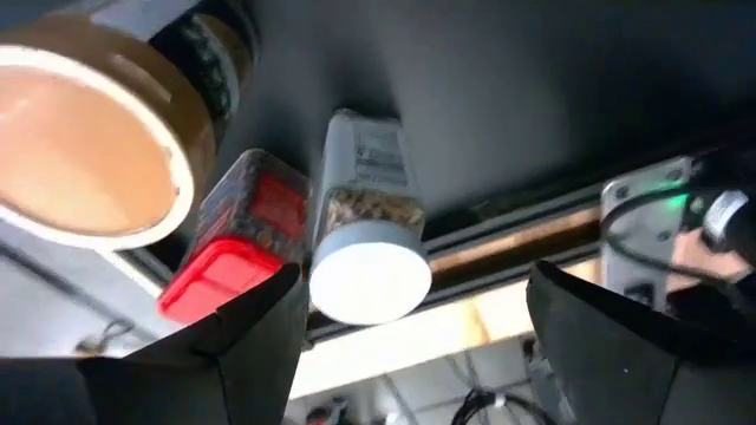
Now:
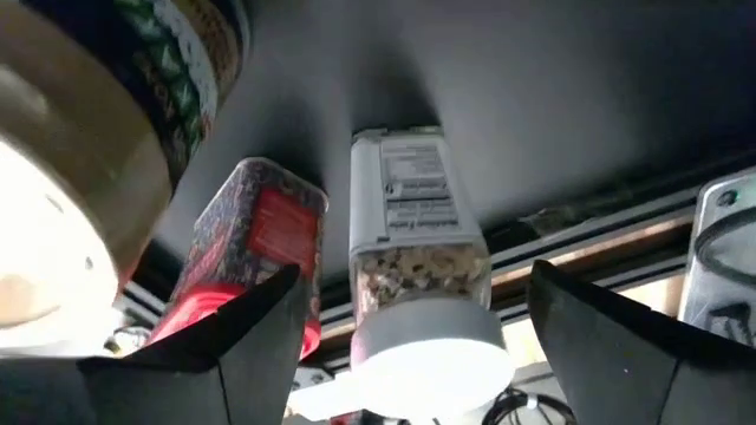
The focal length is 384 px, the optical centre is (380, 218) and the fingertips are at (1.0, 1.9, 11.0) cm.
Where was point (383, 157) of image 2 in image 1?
[356, 131]
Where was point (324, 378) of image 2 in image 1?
[306, 349]
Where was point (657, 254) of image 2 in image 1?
[578, 240]
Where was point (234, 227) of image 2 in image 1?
[241, 199]
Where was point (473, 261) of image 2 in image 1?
[414, 209]
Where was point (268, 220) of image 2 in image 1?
[266, 195]
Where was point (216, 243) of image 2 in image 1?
[224, 215]
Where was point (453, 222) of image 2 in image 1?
[403, 184]
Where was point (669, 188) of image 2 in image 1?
[584, 182]
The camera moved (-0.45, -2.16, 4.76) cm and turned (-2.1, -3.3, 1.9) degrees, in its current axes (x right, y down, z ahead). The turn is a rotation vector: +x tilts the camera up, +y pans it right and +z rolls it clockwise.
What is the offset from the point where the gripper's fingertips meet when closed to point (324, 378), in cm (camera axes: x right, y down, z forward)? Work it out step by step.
Same point in image 1: (306, 349)
Lens distortion: small
With the camera's turn undone = (306, 349) rotated by (2.1, 3.3, -1.9) degrees = (333, 334)
Parallax in y = 334 - 378 = -44 px
Pixels from centre = 334 - 218 = 116 px
Depth = (focal length * move down - pixels from centre * move ahead) / parallax = (384 * (-2.16) - 116 * 4.76) / (-44) = (-829.44 - 552.16) / (-44) = -1381.6 / (-44) = 31.4 cm
Right of the camera: about -4.7 cm
Down from the camera: about 13.2 cm
Offset = (right, down, depth) - fingertips = (-4.7, 13.2, 31.4) - (1.0, 1.9, 11.0) = (-5.7, 11.3, 20.4) cm
Between the fingers? no
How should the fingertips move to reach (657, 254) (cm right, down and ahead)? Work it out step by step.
Same point in image 1: (578, 240)
Lens distortion: small
With the camera's turn undone = (578, 240) rotated by (2.1, 3.3, -1.9) degrees = (607, 219)
Parallax in x = 607 - 657 = -50 px
Pixels from centre = 607 - 380 = 227 px
Depth = (focal length * move right - pixels from centre * move ahead) / parallax = (384 * (-0.45) - 227 * 4.76) / (-50) = (-172.8 - 1080.52) / (-50) = -1253.32 / (-50) = 25.1 cm
Right of the camera: about 18.3 cm
Down from the camera: about 2.4 cm
Offset = (right, down, depth) - fingertips = (18.3, 2.4, 25.1) - (1.0, 1.9, 11.0) = (17.3, 0.5, 14.1) cm
Between the fingers? no
